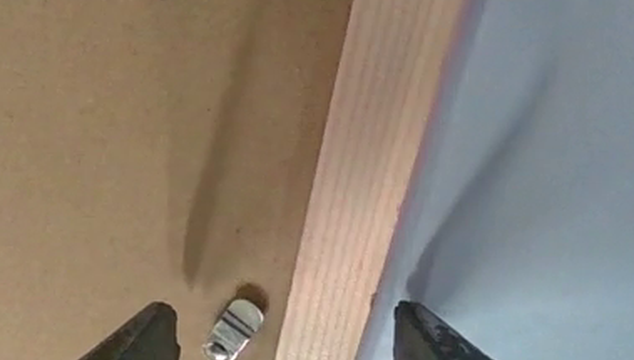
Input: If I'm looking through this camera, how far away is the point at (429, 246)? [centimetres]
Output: Roughly 14 centimetres.
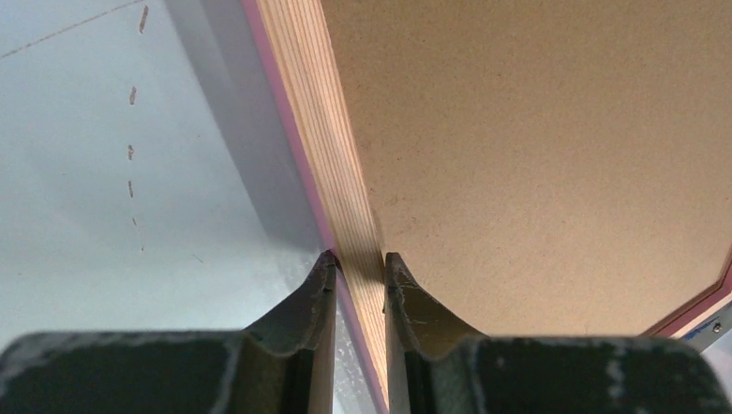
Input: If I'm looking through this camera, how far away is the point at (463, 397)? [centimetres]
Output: Roughly 4 centimetres.
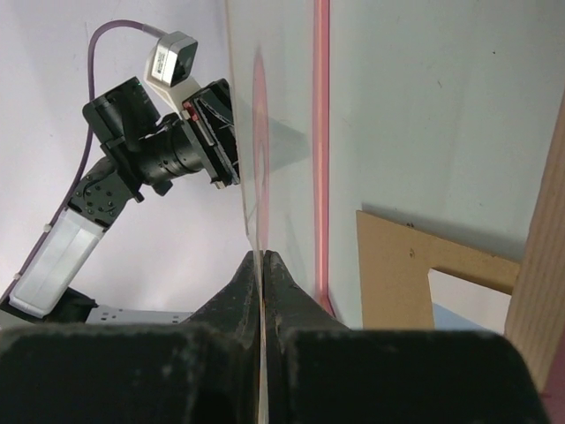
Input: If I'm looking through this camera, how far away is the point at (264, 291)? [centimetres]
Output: Roughly 10 centimetres.
